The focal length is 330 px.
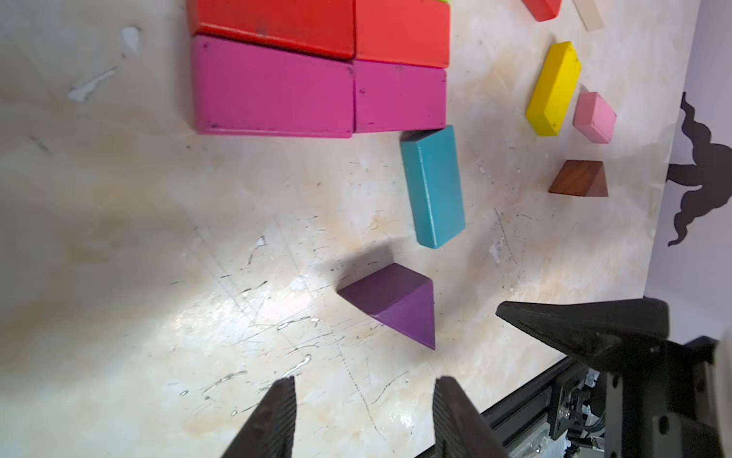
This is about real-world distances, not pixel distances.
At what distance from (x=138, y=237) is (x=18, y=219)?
3.0cm

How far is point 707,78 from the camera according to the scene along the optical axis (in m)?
0.563

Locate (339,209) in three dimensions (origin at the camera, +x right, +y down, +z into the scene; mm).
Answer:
(-13, -10, 162)

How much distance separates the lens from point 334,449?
19.1 centimetres

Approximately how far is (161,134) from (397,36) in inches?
4.18

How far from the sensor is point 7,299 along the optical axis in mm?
96

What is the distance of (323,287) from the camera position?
6.51 inches

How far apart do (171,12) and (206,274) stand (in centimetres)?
8.8

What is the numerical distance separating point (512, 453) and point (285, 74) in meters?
0.388

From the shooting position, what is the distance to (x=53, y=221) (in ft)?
0.323

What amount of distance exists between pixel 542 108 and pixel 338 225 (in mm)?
186

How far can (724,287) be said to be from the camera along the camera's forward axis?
581 mm

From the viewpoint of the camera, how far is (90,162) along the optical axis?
0.100 meters

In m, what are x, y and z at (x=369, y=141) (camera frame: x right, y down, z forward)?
(0.002, -0.042, 0.166)

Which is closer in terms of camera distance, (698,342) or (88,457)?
(88,457)

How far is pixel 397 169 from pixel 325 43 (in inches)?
2.93

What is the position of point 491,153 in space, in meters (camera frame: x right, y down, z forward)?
(0.090, -0.051, 0.235)

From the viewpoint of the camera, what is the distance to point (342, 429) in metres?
0.192

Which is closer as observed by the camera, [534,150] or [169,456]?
[169,456]

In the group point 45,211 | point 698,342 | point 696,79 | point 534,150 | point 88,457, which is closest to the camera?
point 45,211

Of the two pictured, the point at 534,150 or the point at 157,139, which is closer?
the point at 157,139

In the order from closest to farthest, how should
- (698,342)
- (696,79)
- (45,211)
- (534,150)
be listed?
(45,211), (698,342), (534,150), (696,79)

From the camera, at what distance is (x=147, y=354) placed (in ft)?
0.400
